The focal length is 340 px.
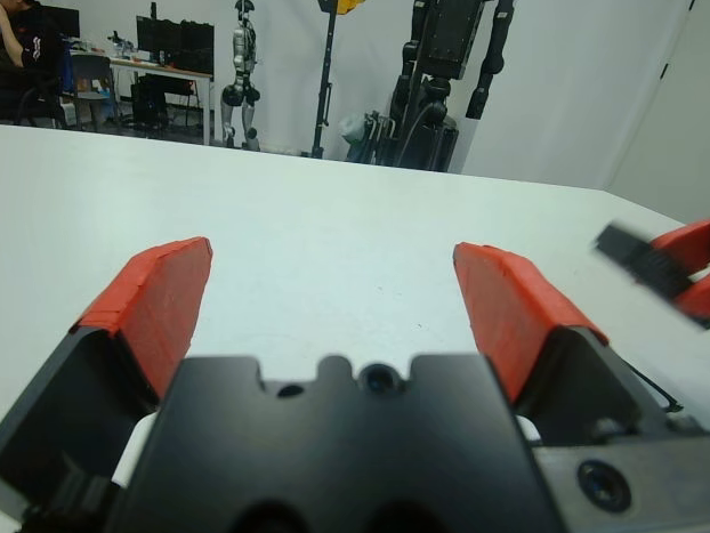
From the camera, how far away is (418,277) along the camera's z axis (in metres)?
0.30

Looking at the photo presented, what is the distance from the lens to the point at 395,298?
26.6 centimetres

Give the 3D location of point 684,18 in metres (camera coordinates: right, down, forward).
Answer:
(2.229, -1.677, 2.346)

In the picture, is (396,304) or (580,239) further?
(580,239)

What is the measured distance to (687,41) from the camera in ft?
7.54

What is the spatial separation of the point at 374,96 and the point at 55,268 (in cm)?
312.7

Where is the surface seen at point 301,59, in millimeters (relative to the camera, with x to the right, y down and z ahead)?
(-433, -1672, 2833)

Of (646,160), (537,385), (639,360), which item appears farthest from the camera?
(646,160)

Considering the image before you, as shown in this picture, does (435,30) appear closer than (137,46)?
Yes

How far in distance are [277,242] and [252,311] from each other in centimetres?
11.3

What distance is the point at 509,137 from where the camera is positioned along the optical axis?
2684 millimetres

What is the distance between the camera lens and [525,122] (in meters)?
2.64

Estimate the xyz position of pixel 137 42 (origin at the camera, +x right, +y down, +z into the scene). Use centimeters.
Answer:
(-186.8, -192.4, 290.0)

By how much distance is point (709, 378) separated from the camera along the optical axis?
24.9 cm

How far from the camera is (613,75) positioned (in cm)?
251.2

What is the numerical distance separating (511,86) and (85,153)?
2783mm

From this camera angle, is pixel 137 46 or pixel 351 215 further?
pixel 137 46

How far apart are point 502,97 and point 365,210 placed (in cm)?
262.3

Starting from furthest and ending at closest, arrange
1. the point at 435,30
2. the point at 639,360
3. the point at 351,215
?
1. the point at 435,30
2. the point at 351,215
3. the point at 639,360

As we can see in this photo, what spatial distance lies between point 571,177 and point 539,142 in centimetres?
40.6

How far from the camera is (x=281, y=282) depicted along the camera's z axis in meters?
0.26

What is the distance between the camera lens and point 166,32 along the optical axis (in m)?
2.79

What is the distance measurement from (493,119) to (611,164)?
1008mm
